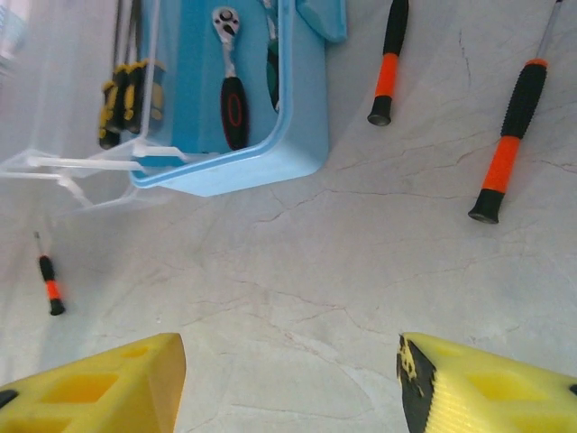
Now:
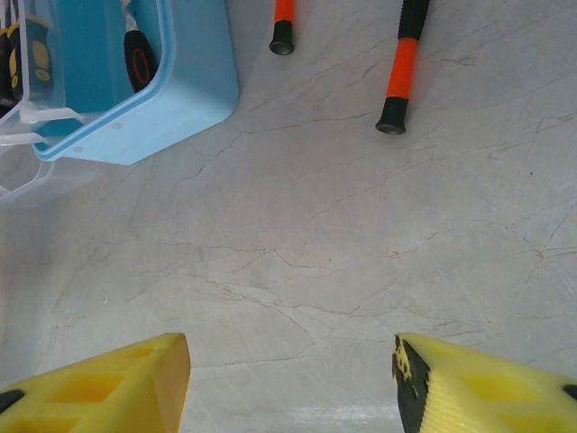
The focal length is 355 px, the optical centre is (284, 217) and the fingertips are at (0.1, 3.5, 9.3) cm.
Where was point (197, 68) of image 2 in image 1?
[302, 131]
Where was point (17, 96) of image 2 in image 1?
[129, 127]
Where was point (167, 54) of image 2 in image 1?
[282, 119]
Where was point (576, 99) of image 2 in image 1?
out of view
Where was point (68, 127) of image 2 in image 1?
[168, 162]
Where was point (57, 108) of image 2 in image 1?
[165, 146]
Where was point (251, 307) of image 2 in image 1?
[312, 359]
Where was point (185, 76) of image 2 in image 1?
[292, 138]
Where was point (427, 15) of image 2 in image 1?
[532, 118]
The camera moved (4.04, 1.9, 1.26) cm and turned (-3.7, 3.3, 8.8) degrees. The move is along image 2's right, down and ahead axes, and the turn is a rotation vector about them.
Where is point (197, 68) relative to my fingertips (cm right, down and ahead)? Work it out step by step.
In image 1: (302, 131)
Lens distortion: small
Corrected for the turn = (302, 131) rotated by (3.7, -3.3, -8.8) degrees = (266, 106)
Parallax in x = 266 − 197 = 69 px
Pixels from centre = 266 − 284 = -18 px
Depth = (focal length × move right − pixels from centre × move ahead) / parallax = (355 × 4.04 − (-18) × 1.26) / 69 = (1434.2 − (-22.68)) / 69 = 1456.88 / 69 = 21.1 cm
Right of the camera = (x − centre x) × depth / focal length = (197 − 284) × 21.1 / 355 = -5.2 cm
Down from the camera = (y − centre y) × depth / focal length = (68 − 217) × 21.1 / 355 = -8.9 cm
From the fingertips = (right, down, depth) − fingertips = (-5.2, -8.9, 21.1) − (0.1, 3.5, 9.3) = (-5.3, -12.4, 11.8) cm
Between the fingers? no
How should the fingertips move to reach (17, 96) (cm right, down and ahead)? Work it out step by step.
In image 1: (129, 127)
Lens distortion: small
Corrected for the turn = (129, 127) rotated by (3.7, -3.3, -8.8) degrees = (87, 127)
Parallax in x = 87 − 17 = 70 px
Pixels from centre = 87 − 284 = -197 px
Depth = (focal length × move right − pixels from centre × move ahead) / parallax = (355 × 4.04 − (-197) × 1.26) / 70 = (1434.2 − (-248.22)) / 70 = 1682.42 / 70 = 24.0 cm
Right of the camera ≈ -18.2 cm
Down from the camera ≈ -8.3 cm
From the fingertips = (right, down, depth) − fingertips = (-18.2, -8.3, 24.0) − (0.1, 3.5, 9.3) = (-18.3, -11.8, 14.7) cm
Between the fingers? no
